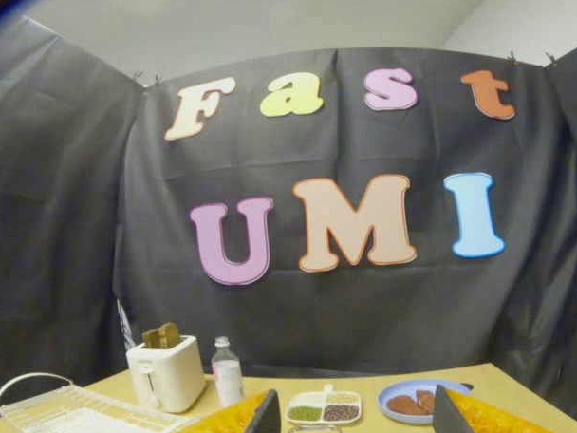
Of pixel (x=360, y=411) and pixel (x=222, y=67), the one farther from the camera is pixel (x=222, y=67).
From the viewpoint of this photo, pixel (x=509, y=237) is 77.4 cm away.
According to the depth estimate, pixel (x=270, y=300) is 97.2 cm from the camera.
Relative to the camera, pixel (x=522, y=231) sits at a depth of 75.2 cm.
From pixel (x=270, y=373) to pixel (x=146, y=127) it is 122.2 cm.
